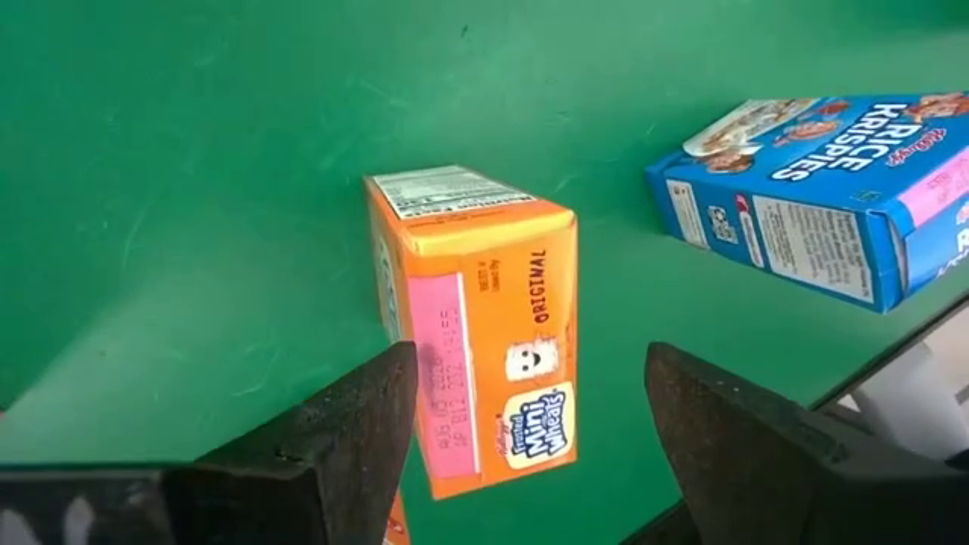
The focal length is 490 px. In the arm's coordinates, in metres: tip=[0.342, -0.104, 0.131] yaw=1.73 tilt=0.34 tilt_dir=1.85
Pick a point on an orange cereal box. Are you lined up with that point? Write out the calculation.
Orange cereal box: pixel (473, 324)
Spot straight below the gripper: (517, 344)
Gap right in the picture ≈ -0.010 m
Gap up in the picture ≈ 0.007 m
Picture right, in the arm's axes = (cos(yaw), sin(yaw)) = (cos(1.73), sin(1.73)) = (-0.159, 0.987)
Picture up, in the arm's axes = (-sin(yaw), cos(yaw)) = (-0.987, -0.159)
Move = gap right * picture right + gap up * picture up = -0.010 * (-0.159, 0.987) + 0.007 * (-0.987, -0.159) = (-0.005, -0.011) m
Goal = tip + move = (0.342, -0.104) + (-0.005, -0.011) = (0.337, -0.115) m
Distance to move = sqrt((-0.005)^2 + (-0.011)^2) = 0.012 m
Lined up (within 0.02 m)? 0.012 < 0.02, so yes
